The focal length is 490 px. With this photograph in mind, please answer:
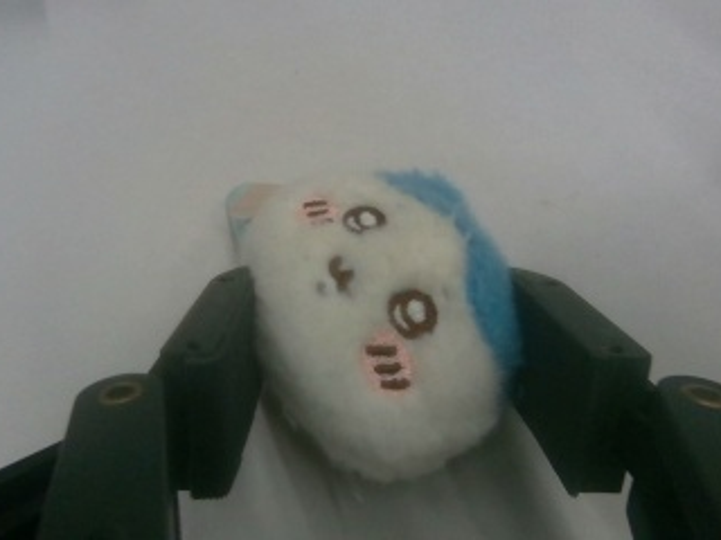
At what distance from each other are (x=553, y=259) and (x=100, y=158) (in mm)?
135

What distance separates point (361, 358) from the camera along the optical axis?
0.238 ft

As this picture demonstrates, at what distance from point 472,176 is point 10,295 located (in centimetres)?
12.9

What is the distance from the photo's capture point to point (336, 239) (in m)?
0.080

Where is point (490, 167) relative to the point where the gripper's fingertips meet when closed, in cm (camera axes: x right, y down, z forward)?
(3.4, -3.7, 3.3)

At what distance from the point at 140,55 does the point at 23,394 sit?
0.124 meters

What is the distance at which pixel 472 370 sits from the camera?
74 millimetres

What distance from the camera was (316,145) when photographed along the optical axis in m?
0.149

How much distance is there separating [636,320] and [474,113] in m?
0.078

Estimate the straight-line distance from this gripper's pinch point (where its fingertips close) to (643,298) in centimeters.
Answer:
6.7

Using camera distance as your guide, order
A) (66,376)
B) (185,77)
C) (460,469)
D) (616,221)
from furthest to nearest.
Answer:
(185,77), (616,221), (66,376), (460,469)

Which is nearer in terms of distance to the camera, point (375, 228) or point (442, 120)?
point (375, 228)

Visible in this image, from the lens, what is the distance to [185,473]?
6.7 centimetres

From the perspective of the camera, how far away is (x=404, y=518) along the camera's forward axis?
0.277 feet

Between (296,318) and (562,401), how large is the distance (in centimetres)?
4.1

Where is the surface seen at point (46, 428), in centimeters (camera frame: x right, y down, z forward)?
(-7.0, 3.6, 10.6)

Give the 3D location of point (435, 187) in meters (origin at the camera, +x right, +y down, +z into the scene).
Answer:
(0.014, -0.015, 0.090)

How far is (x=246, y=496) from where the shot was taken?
0.100m

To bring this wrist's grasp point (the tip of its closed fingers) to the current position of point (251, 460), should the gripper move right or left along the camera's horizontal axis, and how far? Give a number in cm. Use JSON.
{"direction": "left", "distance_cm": 2.7}

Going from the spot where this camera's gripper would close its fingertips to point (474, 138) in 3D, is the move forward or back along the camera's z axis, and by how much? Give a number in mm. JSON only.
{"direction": "forward", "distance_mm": 38}

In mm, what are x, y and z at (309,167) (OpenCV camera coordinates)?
(-15, -30, 145)

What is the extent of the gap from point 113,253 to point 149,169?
0.098 ft

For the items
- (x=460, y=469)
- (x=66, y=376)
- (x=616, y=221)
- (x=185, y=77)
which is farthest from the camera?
(x=185, y=77)

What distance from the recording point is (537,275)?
0.295 feet

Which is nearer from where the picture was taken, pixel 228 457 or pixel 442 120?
pixel 228 457

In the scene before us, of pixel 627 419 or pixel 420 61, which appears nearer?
pixel 627 419

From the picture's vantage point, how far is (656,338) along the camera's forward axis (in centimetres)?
11.9
